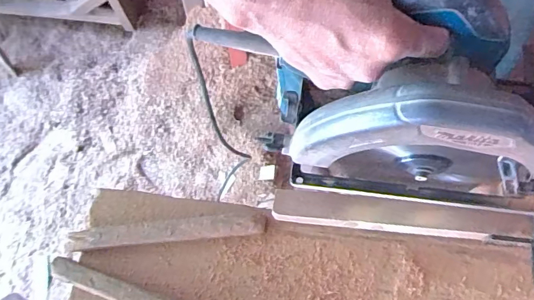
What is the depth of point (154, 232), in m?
0.46
